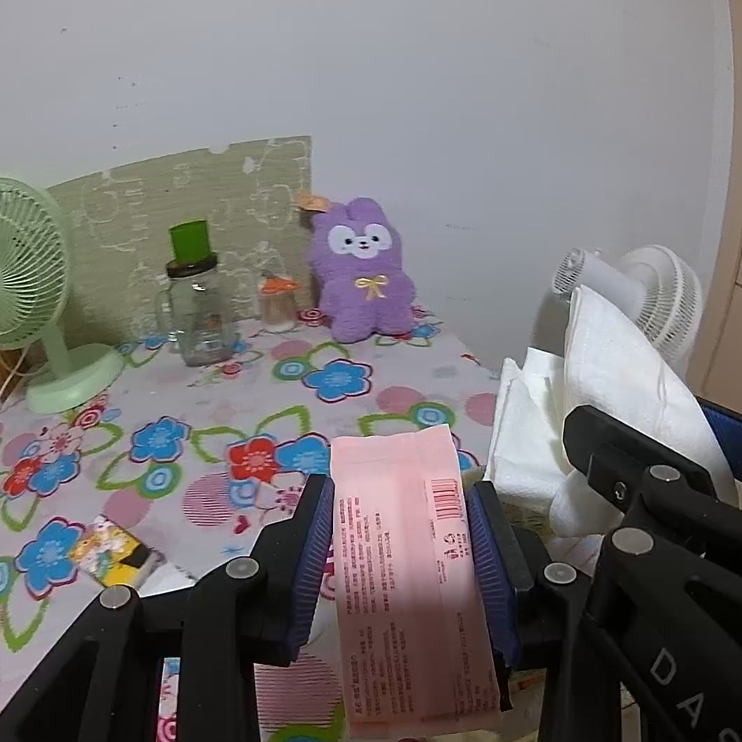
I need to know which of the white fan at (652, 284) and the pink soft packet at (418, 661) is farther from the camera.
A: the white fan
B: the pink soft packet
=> A
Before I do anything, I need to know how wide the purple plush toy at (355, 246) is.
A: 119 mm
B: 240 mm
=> A
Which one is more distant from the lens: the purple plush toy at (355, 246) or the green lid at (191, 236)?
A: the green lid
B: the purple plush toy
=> B
